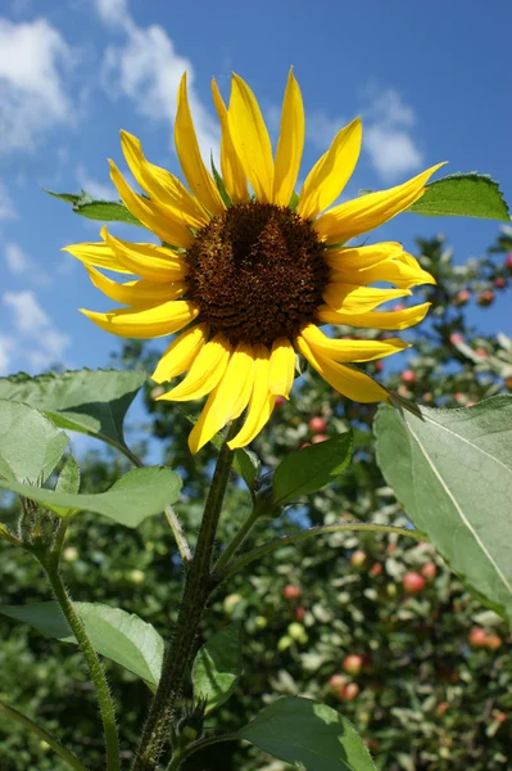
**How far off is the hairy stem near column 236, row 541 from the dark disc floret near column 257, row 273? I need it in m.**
0.133 m

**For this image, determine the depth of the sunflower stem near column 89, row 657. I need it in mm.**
530 mm

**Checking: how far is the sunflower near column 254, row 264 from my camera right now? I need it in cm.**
58.1 cm

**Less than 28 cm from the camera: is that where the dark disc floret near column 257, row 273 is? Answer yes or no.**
No

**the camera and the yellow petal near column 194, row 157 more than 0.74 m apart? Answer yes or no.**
No

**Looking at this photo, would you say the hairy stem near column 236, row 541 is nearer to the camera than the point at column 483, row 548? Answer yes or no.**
No

